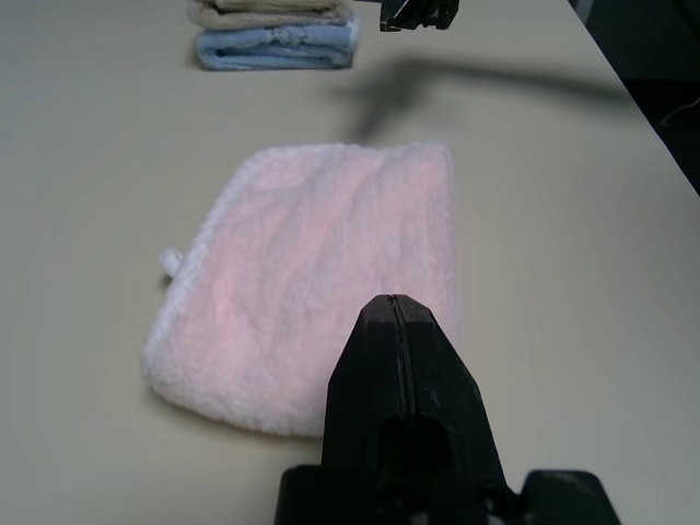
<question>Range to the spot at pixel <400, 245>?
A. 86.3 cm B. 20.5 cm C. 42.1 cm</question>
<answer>B</answer>
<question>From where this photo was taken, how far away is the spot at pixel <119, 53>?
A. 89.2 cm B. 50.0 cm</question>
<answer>B</answer>
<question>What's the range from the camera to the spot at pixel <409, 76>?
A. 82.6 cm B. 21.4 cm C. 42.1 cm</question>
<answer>C</answer>
